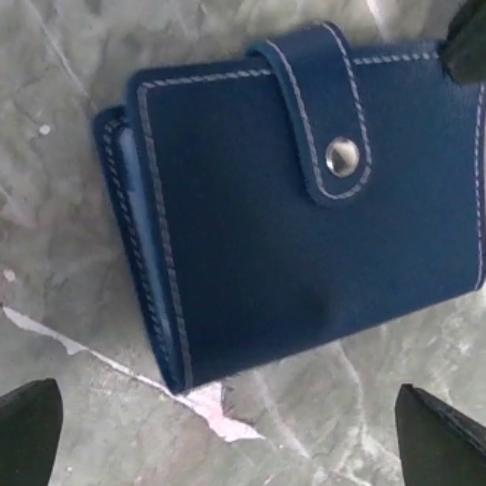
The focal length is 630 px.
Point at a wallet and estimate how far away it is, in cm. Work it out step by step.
Pixel: (290, 157)
Endpoints: (270, 39), (351, 332)
Apparent size = √((351 - 270)² + (332 - 39)²) = 304 px
Actual size ≈ 8.0 cm
Distance = focal length × actual size / apparent size = 630 × 8.0 / 304 = 16.6 cm
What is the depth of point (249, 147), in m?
0.150
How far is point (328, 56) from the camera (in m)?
0.152
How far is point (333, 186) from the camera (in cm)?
16.0
